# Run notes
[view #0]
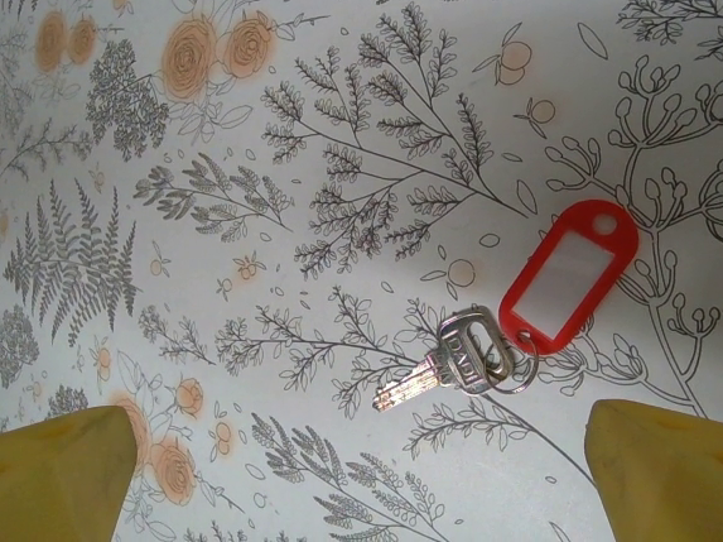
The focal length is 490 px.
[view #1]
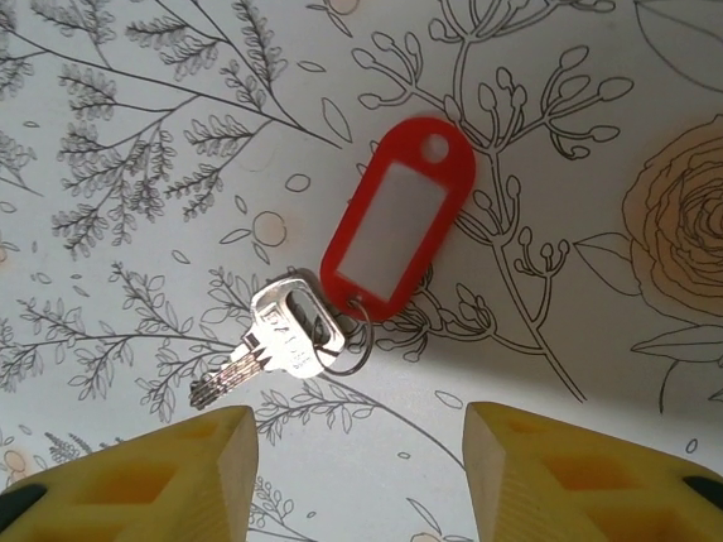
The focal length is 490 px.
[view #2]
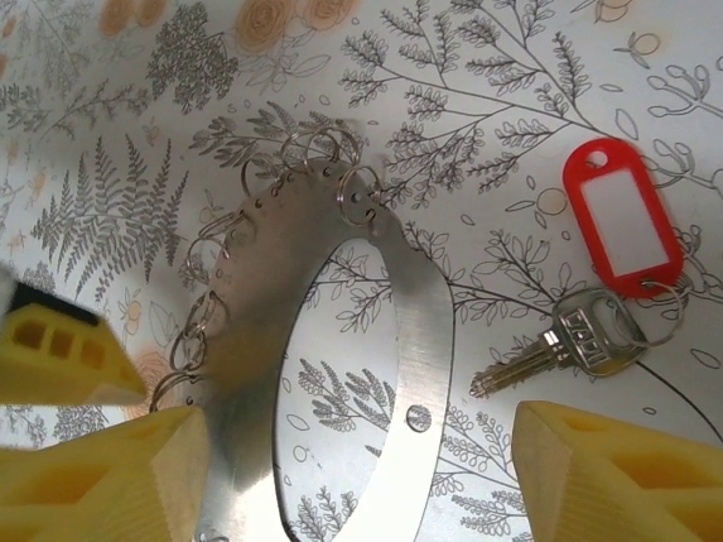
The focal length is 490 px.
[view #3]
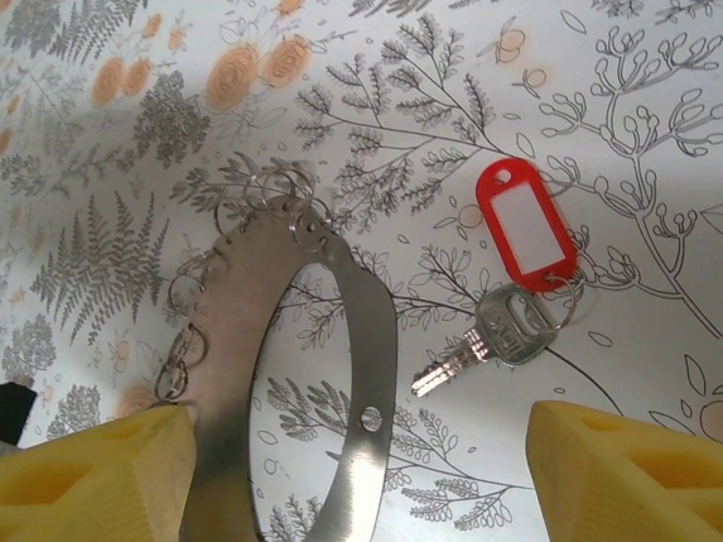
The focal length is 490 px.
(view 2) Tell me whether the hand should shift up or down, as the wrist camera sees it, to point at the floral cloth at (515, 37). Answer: Head up to aim at the floral cloth at (515, 37).
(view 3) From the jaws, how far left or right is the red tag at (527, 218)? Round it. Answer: 6 centimeters to the right to line up with the red tag at (527, 218).
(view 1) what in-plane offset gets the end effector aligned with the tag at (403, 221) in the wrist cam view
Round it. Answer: Jog 1 centimeter to the right and 3 centimeters up.
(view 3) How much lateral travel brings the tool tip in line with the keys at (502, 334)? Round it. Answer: I'd say 5 centimeters to the right.
